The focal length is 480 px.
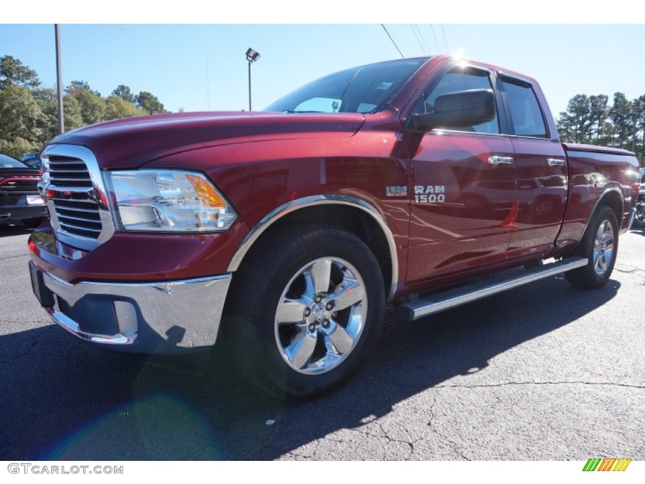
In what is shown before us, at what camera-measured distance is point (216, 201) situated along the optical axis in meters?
1.97

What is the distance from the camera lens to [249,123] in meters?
2.21

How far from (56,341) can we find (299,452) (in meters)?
2.03

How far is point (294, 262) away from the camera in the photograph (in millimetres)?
2183

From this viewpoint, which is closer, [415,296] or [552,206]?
[415,296]

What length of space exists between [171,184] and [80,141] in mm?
566

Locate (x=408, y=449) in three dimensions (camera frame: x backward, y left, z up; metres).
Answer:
(-2.05, -0.37, -0.89)

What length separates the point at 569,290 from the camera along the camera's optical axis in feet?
16.0

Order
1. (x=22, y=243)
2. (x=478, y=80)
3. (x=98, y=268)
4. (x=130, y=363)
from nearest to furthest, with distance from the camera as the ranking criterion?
(x=98, y=268) → (x=130, y=363) → (x=478, y=80) → (x=22, y=243)

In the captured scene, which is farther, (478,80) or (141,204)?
(478,80)

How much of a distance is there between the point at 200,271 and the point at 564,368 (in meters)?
2.30

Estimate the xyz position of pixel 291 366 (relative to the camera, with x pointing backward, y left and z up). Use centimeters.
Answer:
(-226, 15, -59)

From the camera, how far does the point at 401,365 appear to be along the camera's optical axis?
2.91 m

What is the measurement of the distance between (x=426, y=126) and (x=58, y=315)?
83.5 inches

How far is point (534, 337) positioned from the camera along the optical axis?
3.44 meters

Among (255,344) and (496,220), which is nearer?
(255,344)

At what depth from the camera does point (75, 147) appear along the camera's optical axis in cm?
215

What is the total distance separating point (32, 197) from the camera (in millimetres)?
8108

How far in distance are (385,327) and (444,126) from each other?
161 centimetres

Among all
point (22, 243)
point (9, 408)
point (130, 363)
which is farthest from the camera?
point (22, 243)

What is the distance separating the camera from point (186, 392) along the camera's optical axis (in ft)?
8.24

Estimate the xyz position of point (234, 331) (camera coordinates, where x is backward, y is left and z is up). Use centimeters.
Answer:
(-211, 39, -40)

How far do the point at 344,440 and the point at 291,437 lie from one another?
0.23m
